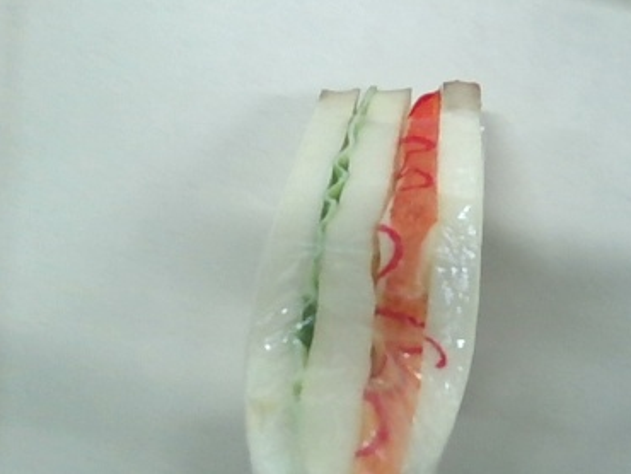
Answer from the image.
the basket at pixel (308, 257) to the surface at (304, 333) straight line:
Not in the image
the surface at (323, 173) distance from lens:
16.1cm
